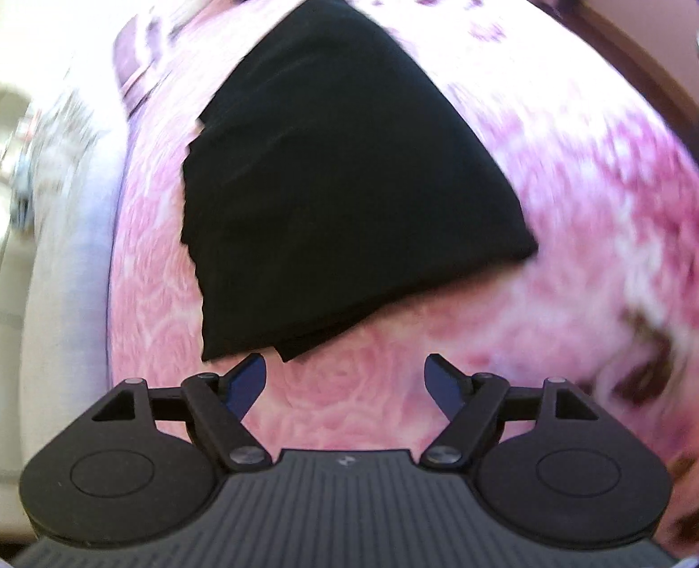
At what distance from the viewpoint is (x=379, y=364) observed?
0.238 meters

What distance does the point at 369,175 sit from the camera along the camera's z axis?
0.902ft

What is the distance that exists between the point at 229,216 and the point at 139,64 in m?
0.736

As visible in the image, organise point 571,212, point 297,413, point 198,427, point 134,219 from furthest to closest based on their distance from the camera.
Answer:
1. point 134,219
2. point 297,413
3. point 571,212
4. point 198,427

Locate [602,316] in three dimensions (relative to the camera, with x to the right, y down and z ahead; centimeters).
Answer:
(15.9, 2.0, 16.6)

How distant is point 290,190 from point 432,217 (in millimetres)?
147

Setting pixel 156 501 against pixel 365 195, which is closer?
pixel 156 501

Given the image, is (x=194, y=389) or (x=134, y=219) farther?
(x=134, y=219)

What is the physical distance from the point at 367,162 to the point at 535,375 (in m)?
0.215

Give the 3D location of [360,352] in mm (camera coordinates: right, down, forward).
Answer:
(8, 51, 247)

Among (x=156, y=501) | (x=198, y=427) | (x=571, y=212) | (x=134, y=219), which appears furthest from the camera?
(x=134, y=219)

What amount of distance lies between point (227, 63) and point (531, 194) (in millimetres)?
601

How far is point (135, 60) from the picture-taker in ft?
2.041

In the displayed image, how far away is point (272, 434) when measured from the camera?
27.0 centimetres

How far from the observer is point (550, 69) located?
0.211m

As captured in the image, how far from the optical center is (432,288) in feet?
0.753

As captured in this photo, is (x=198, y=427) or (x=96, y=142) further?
(x=96, y=142)

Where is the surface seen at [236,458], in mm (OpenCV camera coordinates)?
(-24, 37, 61)

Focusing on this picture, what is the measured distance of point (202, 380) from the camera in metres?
0.096

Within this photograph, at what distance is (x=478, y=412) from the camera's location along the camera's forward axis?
0.254 ft

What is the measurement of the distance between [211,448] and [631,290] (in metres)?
0.233

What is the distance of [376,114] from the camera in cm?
28.2

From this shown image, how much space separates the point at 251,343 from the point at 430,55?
335mm
